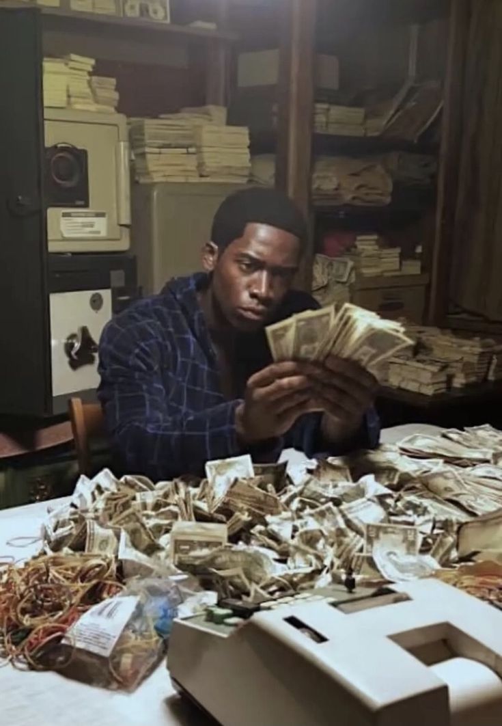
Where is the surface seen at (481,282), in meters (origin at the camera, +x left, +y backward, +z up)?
(-0.85, -3.39, 0.30)

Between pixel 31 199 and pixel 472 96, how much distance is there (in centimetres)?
174

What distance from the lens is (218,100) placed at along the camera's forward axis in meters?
3.26

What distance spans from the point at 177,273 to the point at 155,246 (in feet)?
0.42

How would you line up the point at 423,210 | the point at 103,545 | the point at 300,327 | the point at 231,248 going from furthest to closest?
the point at 423,210
the point at 231,248
the point at 300,327
the point at 103,545

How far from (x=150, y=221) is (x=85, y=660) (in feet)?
6.78

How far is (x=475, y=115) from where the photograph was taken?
331cm

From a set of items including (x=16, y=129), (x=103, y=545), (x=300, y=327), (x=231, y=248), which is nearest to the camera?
(x=103, y=545)

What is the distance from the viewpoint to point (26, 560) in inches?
45.8

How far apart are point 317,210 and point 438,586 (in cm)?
242

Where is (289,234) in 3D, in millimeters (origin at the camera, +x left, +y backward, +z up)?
(-80, -1889, 264)

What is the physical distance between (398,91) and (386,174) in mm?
319

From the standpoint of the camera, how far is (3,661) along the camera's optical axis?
0.95 metres

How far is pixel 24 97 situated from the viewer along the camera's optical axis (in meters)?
2.33

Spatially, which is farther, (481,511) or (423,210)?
(423,210)

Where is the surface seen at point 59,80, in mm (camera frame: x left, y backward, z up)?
(549, -2631, 811)

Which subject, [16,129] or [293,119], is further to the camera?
[293,119]

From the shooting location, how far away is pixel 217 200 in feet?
9.68

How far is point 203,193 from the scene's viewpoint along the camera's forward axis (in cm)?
291

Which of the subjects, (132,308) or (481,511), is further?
(132,308)

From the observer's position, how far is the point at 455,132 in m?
3.35

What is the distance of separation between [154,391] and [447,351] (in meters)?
1.60

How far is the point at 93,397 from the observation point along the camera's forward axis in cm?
270
